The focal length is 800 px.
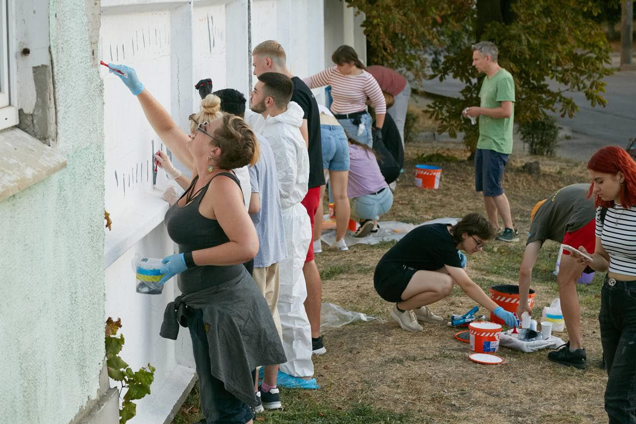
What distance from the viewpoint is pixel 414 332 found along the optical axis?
5.88 metres

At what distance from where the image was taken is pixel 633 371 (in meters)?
3.68

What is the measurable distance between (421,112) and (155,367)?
679 inches

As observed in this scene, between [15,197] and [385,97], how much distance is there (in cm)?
791

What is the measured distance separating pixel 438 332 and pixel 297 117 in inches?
86.2

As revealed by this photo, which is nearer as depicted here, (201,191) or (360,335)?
(201,191)

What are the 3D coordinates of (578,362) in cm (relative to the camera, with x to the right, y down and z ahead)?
(171, 99, 525)

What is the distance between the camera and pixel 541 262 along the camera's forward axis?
25.5ft

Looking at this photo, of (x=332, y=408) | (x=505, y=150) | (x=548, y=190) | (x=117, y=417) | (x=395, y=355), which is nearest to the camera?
(x=117, y=417)

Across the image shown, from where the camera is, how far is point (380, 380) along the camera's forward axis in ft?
16.4

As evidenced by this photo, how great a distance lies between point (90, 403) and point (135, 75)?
1413 millimetres

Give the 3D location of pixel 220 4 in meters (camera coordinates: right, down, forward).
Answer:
(-0.69, -1.49, 5.72)

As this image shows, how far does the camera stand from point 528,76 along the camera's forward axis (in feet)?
39.1

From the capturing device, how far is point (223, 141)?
324cm

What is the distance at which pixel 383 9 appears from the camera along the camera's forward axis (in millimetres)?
11156

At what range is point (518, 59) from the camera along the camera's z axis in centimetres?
1166

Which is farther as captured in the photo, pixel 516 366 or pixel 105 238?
pixel 516 366

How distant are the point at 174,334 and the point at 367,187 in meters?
4.83

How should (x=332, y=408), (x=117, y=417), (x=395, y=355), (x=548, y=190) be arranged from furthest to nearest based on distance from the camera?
(x=548, y=190) → (x=395, y=355) → (x=332, y=408) → (x=117, y=417)

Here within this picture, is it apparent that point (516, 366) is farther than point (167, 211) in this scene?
Yes

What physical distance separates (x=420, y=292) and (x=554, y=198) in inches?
44.4

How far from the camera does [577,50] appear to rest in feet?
107

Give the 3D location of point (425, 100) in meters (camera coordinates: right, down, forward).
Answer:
(3.18, -3.29, 23.64)
